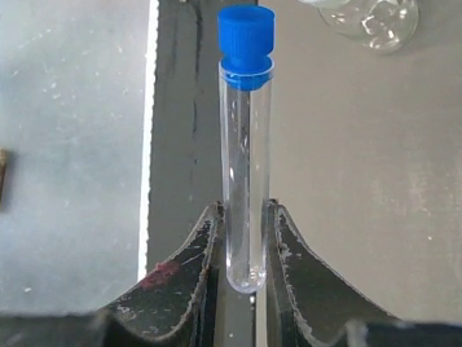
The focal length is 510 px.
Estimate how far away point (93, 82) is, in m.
0.53
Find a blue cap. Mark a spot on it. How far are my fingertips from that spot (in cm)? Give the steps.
Where the fingertips would meet: pixel (249, 218), depth ≈ 14.9 cm
Blue cap: pixel (246, 25), depth ≈ 10.6 cm
Forward = object depth − fingertip depth = 10.6 − 14.9 = -4.3 cm
Right of the fingertips ≈ 0.0 cm
Down from the fingertips ≈ -4.6 cm
Total distance = √(forward² + right² + down²) = √((-4.3)² + 0.0² + (-4.6)²) = 6.3 cm
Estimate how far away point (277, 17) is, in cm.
39.3
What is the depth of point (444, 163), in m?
0.30
